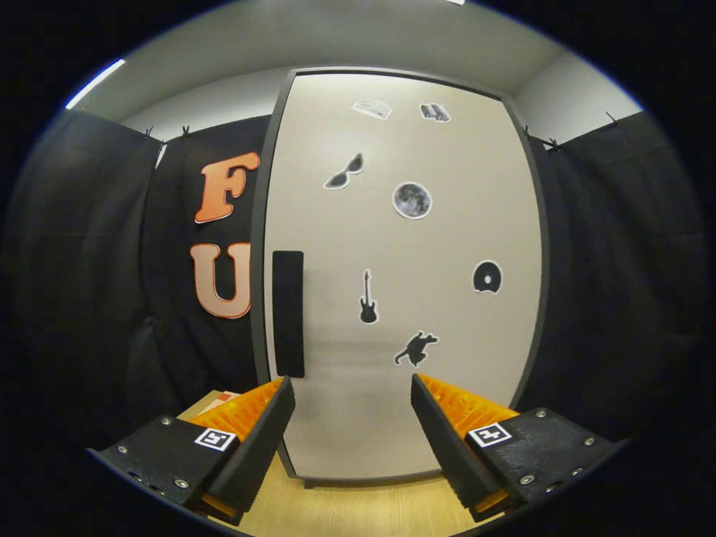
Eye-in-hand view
Depth to the black guitar at column 365, row 301, please. Report lengths in millimeters. Answer in JSON.
Answer: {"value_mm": 266}
Judging from the image, how far is the dark leaping animal at column 416, row 349 from the round grey moon at column 413, row 200? Report lengths in millimeters. Answer in JSON.
Answer: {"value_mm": 201}
From the camera, how far is pixel column 361, row 327? Report lengths in millimeters. Answer in JSON.
Answer: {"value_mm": 265}
Give an estimate of the distance between the black guitar at column 365, row 301 and pixel column 411, row 284. Report lengths in millimeters. Answer in JSON.
Answer: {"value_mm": 56}
Tell me how far it is between pixel column 152, row 203 and pixel column 425, row 128. Report lengths in millimeters. Answer in JSON.
Answer: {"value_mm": 1107}
